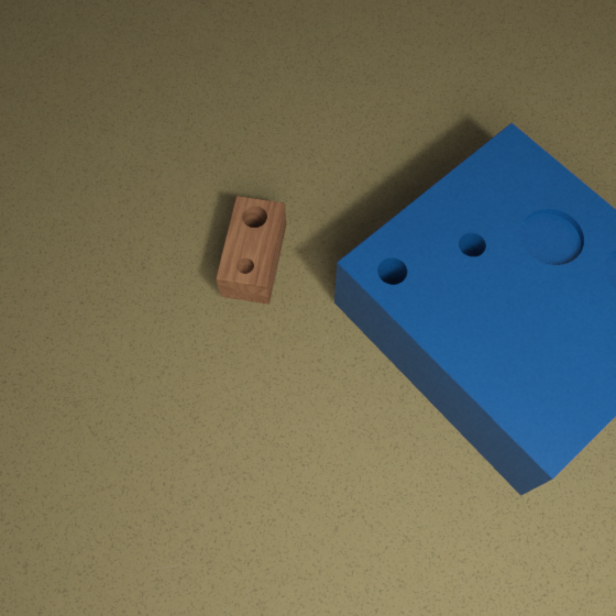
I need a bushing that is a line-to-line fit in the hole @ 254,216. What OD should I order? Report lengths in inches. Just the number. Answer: 0.7
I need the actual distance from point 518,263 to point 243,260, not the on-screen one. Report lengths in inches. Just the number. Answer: 7.1
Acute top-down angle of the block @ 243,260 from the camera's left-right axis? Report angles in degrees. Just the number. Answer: 80
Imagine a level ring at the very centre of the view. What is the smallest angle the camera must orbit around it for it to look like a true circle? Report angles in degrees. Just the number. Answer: 22
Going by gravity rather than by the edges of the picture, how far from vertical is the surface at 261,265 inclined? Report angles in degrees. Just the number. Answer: 90
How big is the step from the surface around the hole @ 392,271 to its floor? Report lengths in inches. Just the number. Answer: 1.2
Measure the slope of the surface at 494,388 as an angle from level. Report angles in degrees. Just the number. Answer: 0
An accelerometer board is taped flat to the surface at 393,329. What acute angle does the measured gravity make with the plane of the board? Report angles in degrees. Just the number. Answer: 0
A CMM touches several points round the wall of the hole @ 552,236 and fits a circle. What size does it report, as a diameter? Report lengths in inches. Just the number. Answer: 1.6
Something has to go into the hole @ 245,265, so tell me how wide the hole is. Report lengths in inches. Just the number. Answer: 0.5
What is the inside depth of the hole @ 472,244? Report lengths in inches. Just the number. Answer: 0.9
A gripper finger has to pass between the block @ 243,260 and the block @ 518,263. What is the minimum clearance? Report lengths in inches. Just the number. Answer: 1.8
